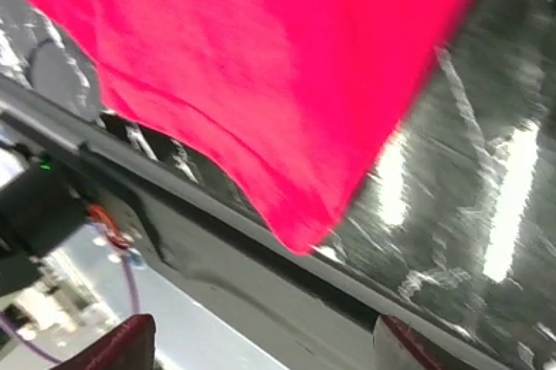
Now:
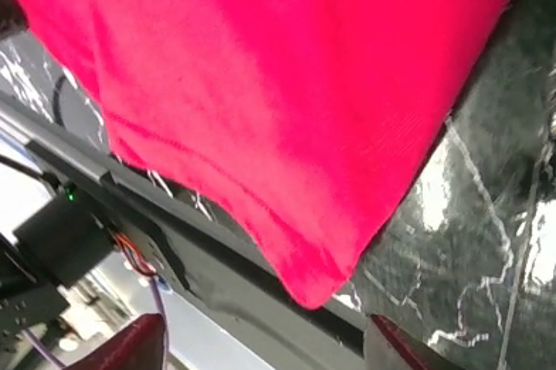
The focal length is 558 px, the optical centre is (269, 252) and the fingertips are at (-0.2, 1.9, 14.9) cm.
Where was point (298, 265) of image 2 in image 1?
[286, 210]
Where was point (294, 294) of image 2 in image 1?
[281, 242]
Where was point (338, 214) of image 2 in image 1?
[330, 154]
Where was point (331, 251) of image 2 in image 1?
[320, 194]
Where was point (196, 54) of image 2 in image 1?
out of view
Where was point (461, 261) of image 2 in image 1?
[446, 197]
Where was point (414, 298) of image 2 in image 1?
[398, 242]
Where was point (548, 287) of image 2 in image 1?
[526, 214]
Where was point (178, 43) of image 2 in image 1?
out of view
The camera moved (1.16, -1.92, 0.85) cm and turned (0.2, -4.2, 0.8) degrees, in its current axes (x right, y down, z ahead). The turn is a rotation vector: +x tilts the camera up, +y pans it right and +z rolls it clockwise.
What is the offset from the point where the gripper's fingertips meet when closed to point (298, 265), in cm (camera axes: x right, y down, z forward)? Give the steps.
Same point in image 1: (286, 210)
Lens distortion: small
Without the rotation = (286, 210) rotated by (-0.2, 4.2, -0.8) degrees = (327, 211)
Shift in y = 211 - 265 = -54 px
Pixels from centre = 211 - 252 = -41 px
Depth = (focal length · move down - pixels from centre · move ahead) / shift = (558 · (-1.92) - (-41) · 0.85) / (-54) = (-1071.36 - (-34.85)) / (-54) = -1036.51 / (-54) = 19.2 cm
Right of the camera = (x - centre x) · depth / focal length = (298 - 269) · 19.2 / 558 = 1.0 cm
Down from the camera = (y - centre y) · depth / focal length = (265 - 252) · 19.2 / 558 = 0.4 cm
Offset = (right, down, depth) - fingertips = (1.0, 0.4, 19.2) - (-0.2, 1.9, 14.9) = (1.2, -1.5, 4.3) cm
Would the fingertips close on that exact spot? no
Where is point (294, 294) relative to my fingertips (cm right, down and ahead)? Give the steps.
Same point in image 1: (281, 242)
Lens distortion: small
Without the rotation = (281, 242) rotated by (-0.2, 4.2, -0.8) degrees = (322, 243)
Shift in y = 243 - 294 = -51 px
Pixels from centre = 243 - 252 = -9 px
Depth = (focal length · move down - pixels from centre · move ahead) / shift = (558 · (-1.92) - (-9) · 0.85) / (-51) = (-1071.36 - (-7.65)) / (-51) = -1063.71 / (-51) = 20.9 cm
Right of the camera = (x - centre x) · depth / focal length = (294 - 269) · 20.9 / 558 = 0.9 cm
Down from the camera = (y - centre y) · depth / focal length = (294 - 252) · 20.9 / 558 = 1.6 cm
Offset = (right, down, depth) - fingertips = (0.9, 1.6, 20.9) - (-0.2, 1.9, 14.9) = (1.1, -0.3, 6.0) cm
Would the fingertips close on that exact spot? no
